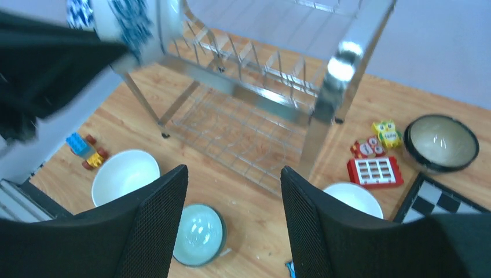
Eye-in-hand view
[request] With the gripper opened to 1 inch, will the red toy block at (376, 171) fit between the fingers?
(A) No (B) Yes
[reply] A
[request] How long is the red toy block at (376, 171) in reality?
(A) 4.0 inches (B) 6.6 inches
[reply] A
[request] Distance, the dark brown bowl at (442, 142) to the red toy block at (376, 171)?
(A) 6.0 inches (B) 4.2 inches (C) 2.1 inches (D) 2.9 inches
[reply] A
